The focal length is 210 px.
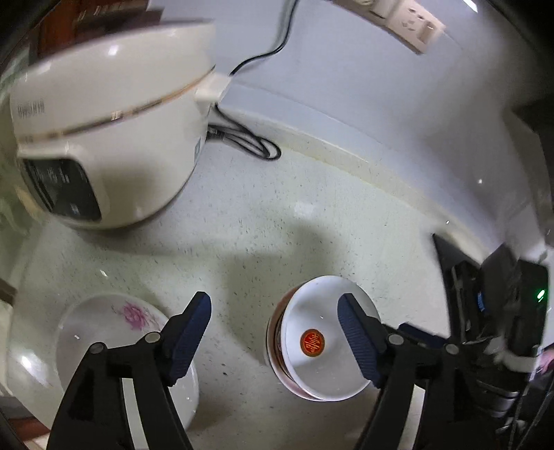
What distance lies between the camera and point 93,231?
179 mm

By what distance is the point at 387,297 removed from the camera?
10.77 inches

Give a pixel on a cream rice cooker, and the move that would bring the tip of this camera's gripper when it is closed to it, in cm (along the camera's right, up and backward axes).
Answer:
(110, 138), offset (-11.1, 10.3, 2.8)

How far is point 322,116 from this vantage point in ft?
1.08

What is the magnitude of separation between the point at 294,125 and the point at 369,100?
14.9 cm

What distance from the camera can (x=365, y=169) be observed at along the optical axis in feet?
1.29

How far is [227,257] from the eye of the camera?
0.738 ft

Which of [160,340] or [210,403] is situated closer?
[160,340]

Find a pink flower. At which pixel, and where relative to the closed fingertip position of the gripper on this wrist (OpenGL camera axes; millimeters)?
[135, 316], offset (-114, -31, -10)

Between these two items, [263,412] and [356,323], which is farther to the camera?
[263,412]

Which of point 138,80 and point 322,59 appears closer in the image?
point 138,80

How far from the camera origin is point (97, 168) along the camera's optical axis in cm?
10.9

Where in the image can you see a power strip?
(405, 24)

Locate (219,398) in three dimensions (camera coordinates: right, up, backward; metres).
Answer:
(-0.049, -0.148, -0.150)

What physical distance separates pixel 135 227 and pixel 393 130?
0.45 m

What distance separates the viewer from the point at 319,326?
0.579ft

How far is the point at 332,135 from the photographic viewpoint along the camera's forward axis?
1.173 feet

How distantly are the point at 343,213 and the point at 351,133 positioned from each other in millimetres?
164

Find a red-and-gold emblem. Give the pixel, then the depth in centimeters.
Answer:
[320,340], 17.4 centimeters

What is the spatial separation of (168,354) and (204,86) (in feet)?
0.67

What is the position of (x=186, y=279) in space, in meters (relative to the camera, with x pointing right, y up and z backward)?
(-0.086, -0.042, -0.197)
